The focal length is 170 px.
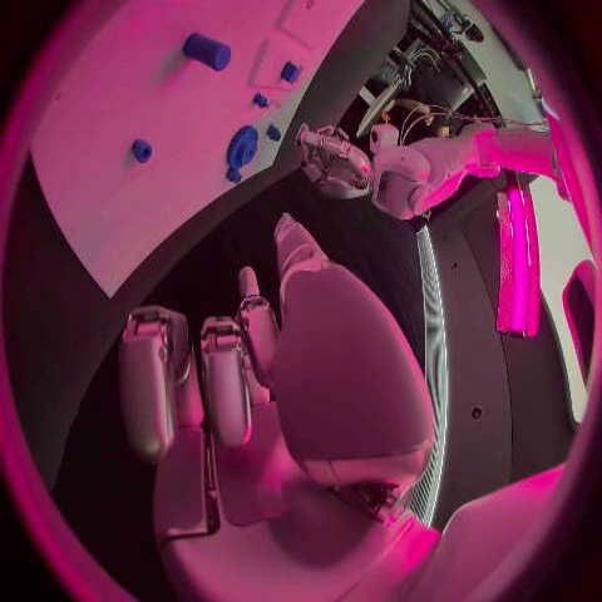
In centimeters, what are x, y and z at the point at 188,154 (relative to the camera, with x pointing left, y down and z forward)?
(12.2, -13.3, 14.3)

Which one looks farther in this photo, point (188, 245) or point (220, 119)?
point (188, 245)

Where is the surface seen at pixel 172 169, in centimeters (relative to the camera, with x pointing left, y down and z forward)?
(13.6, -11.5, 13.6)

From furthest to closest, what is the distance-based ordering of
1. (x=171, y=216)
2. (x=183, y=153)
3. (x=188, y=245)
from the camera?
(x=188, y=245) → (x=171, y=216) → (x=183, y=153)

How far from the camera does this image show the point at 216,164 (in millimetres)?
200

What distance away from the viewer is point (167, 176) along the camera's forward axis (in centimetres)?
13.5

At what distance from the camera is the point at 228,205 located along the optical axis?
0.340m

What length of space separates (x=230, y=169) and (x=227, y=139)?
0.176ft

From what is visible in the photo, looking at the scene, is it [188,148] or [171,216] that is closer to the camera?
[188,148]

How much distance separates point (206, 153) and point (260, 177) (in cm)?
24.0

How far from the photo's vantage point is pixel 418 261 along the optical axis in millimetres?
1963

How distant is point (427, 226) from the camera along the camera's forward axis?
2.291 m

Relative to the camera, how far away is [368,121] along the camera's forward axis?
3.570ft

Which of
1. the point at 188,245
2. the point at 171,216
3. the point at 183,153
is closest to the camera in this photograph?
the point at 183,153

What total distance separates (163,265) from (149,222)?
0.111 meters

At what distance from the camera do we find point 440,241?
1878 millimetres

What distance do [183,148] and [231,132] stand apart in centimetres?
7.7

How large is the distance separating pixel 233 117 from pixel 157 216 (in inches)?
5.43

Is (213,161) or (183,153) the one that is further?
(213,161)

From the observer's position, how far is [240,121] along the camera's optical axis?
17.3 centimetres

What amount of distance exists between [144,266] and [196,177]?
130 mm

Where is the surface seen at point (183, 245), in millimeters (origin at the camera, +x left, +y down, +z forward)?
(211, -84, 272)

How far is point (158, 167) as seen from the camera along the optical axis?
116 mm
